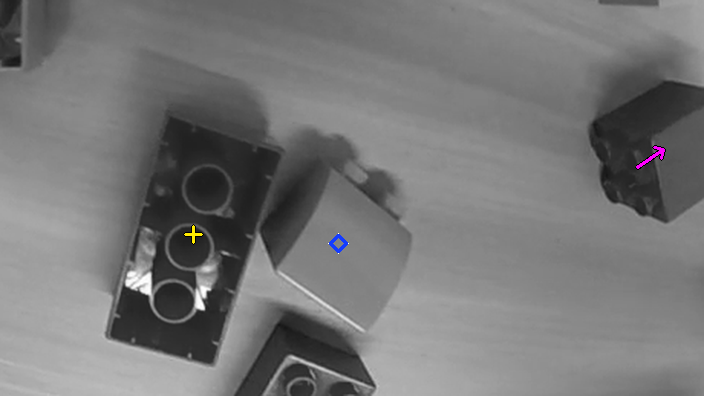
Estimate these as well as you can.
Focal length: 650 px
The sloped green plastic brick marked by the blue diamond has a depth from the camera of 163 mm.
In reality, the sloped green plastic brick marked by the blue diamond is 38 mm wide.
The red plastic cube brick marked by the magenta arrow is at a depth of 186 mm.
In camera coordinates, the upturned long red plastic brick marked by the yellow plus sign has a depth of 162 mm.
